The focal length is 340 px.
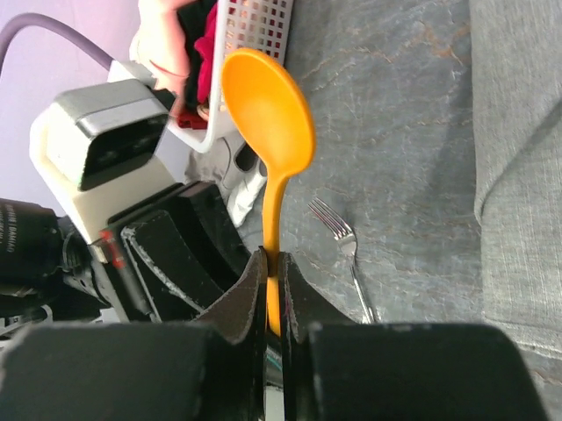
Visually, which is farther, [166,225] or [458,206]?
[458,206]

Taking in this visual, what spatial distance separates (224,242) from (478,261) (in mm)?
180

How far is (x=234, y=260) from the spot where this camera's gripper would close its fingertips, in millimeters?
44

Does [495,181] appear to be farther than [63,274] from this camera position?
No

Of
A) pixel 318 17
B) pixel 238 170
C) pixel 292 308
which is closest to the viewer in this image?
pixel 292 308

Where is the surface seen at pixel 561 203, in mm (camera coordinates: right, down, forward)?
(153, -5, 185)

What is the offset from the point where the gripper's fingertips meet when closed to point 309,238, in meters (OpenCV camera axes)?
(0.037, 0.011, 0.257)

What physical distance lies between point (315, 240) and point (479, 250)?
18.7 centimetres

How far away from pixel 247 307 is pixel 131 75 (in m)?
0.123

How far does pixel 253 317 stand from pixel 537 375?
0.755 feet

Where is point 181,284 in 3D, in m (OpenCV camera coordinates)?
(-0.046, 0.034, 0.161)

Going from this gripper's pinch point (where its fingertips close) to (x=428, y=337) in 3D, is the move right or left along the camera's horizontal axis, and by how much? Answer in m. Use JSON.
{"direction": "right", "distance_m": 0.017}

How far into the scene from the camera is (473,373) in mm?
32

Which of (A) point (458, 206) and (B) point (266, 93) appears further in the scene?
(A) point (458, 206)

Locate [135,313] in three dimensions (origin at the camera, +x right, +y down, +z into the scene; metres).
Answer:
(-0.075, 0.053, 0.178)

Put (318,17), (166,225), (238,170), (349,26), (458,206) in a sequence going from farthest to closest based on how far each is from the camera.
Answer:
1. (238,170)
2. (318,17)
3. (349,26)
4. (458,206)
5. (166,225)

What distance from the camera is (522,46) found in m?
0.188

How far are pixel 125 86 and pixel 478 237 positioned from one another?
0.237 m

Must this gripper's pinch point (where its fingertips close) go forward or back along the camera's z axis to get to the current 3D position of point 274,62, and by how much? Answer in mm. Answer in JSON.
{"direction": "back", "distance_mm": 40}

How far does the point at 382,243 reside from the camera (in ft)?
1.029

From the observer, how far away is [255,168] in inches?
17.76

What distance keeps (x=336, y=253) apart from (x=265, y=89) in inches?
10.75

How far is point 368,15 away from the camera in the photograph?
0.304m

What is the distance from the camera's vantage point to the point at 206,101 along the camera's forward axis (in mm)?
424

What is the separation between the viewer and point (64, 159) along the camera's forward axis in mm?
151

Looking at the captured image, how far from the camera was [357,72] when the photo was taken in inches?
12.59

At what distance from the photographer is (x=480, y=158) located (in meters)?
0.210
